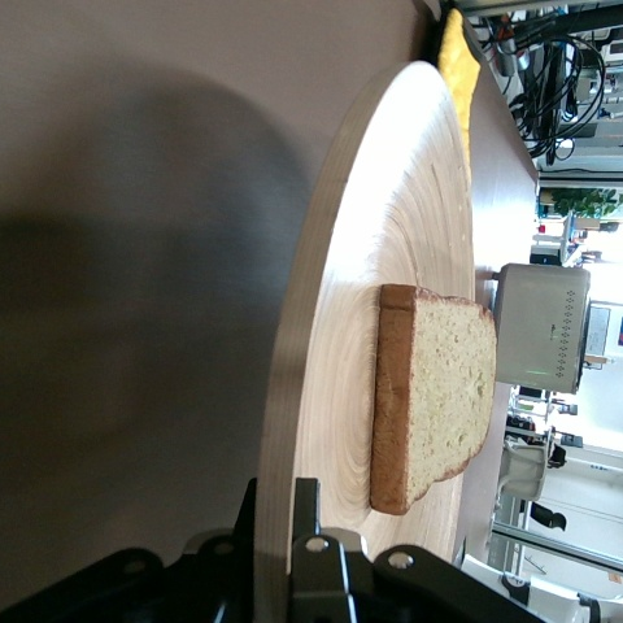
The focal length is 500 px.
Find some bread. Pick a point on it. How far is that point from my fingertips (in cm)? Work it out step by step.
Where the fingertips would meet: pixel (284, 507), depth ~ 16.4 cm
Bread: pixel (435, 390), depth ~ 25.2 cm
Forward = object depth - fingertip depth = 25.2 - 16.4 = 8.8 cm
Right of the fingertips ~ 7.0 cm
Down from the fingertips ~ -2.6 cm
Distance = sqrt(forward**2 + right**2 + down**2) = sqrt(8.8**2 + 7.0**2 + (-2.6)**2) = 11.5 cm
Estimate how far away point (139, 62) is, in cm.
18.5
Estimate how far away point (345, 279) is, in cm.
19.7
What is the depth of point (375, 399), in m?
0.235
